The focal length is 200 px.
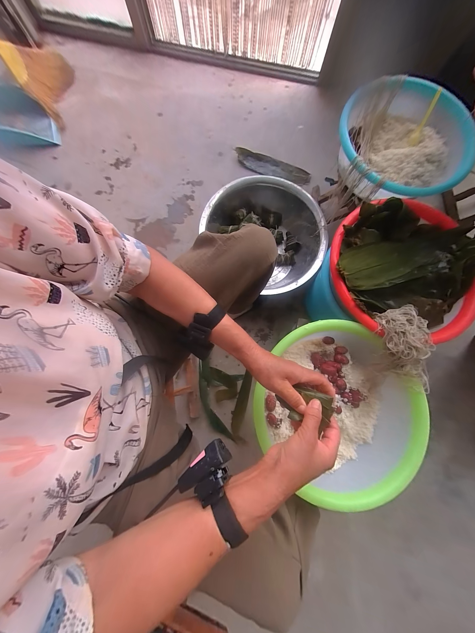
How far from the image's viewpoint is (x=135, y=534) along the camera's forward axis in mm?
234

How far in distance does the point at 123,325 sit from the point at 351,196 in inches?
28.72

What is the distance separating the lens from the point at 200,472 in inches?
10.05

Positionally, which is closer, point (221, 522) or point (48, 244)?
point (48, 244)

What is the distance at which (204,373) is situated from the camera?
2.627 ft

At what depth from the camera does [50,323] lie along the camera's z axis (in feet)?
0.62

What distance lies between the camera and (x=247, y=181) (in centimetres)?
81.2

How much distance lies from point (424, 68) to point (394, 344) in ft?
3.04

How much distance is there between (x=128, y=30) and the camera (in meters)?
1.16

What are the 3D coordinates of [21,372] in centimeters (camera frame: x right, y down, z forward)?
(-16.9, 4.4, 15.6)

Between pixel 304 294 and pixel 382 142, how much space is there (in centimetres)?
56.5

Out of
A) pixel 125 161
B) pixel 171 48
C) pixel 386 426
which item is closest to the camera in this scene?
pixel 386 426

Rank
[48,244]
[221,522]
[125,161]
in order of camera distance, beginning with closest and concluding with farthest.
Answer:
[48,244], [221,522], [125,161]

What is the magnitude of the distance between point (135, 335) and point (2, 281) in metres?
0.21

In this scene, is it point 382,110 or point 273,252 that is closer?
point 273,252

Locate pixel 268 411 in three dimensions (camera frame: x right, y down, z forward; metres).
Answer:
(0.068, 0.212, 0.448)

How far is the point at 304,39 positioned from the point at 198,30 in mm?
643

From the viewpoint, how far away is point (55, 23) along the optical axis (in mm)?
1124

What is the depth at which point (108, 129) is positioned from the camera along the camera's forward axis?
3.402 ft

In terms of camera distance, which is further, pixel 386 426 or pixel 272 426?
pixel 386 426

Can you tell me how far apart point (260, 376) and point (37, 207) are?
0.31 m

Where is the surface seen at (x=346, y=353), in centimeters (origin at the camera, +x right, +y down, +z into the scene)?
(27.7, 9.5, 50.9)

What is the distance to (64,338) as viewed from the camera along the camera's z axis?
0.641ft
